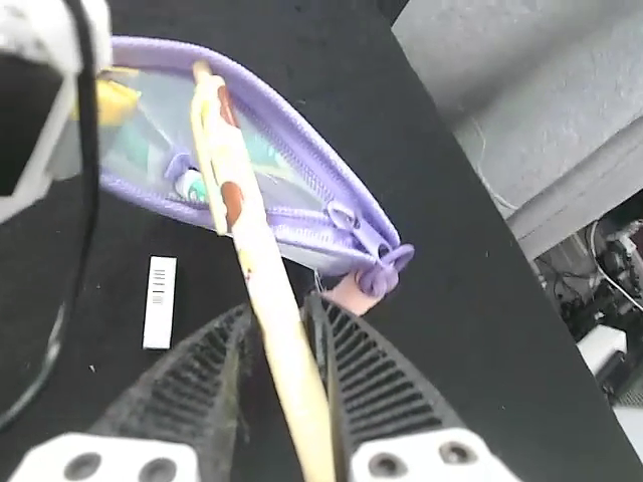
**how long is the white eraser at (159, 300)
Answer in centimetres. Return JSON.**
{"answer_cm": 6.1}

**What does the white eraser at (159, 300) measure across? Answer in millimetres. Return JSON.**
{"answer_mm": 18}

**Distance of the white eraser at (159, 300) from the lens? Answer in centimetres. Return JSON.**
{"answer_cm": 30.5}

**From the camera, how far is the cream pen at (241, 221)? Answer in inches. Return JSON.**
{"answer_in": 5.2}

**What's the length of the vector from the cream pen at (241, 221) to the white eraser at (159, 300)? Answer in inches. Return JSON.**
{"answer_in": 7.8}

